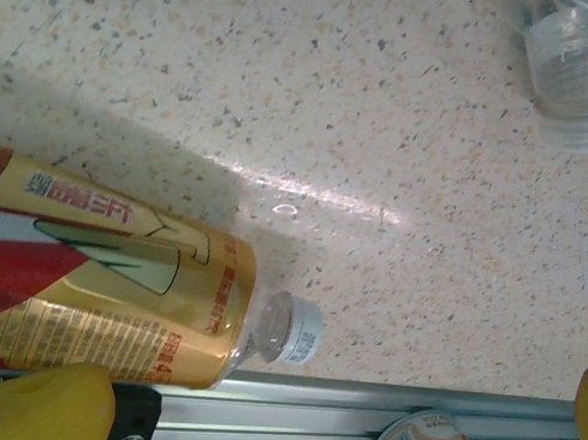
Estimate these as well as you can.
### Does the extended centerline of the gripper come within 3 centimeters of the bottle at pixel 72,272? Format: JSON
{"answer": false}

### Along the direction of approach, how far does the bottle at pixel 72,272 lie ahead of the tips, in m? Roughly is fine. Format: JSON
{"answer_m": 0.05}

